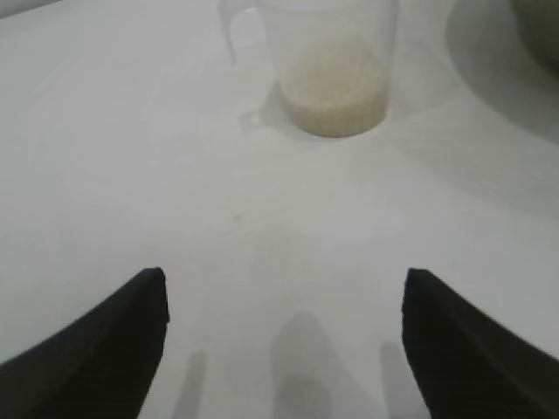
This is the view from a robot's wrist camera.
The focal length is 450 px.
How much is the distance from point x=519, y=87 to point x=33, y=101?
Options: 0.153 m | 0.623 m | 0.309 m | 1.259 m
0.309 m
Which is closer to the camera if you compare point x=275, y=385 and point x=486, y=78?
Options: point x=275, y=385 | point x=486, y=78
point x=275, y=385
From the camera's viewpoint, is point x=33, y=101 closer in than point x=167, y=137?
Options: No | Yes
No
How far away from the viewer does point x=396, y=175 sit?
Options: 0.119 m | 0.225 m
0.225 m
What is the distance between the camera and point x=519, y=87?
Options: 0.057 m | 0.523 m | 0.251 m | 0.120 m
0.251 m
